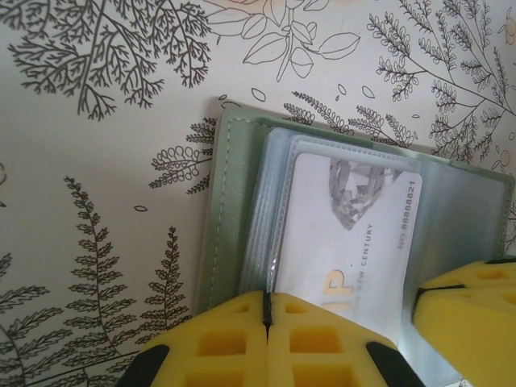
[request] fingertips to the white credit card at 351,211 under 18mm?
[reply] Nope
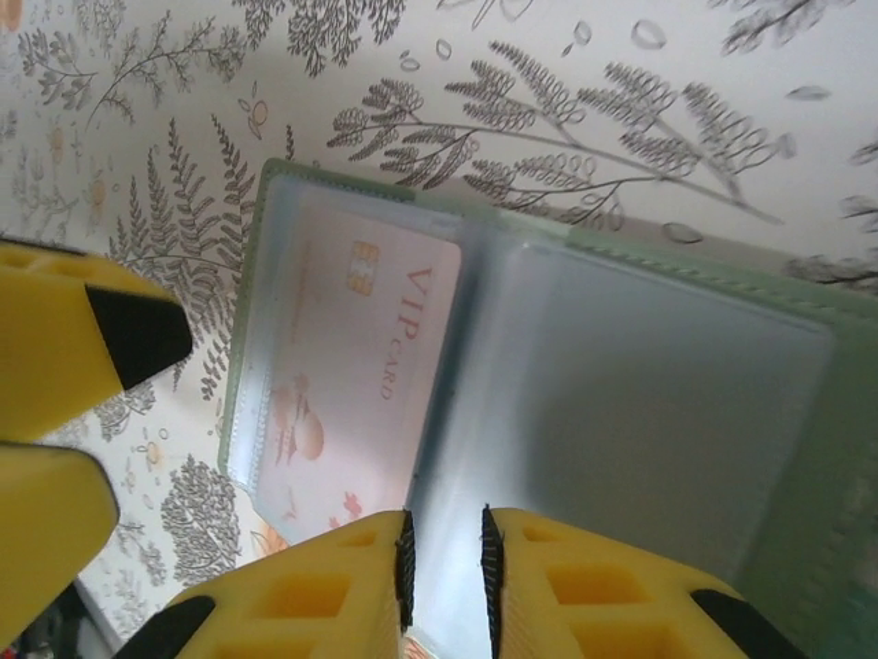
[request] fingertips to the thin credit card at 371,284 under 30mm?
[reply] Nope
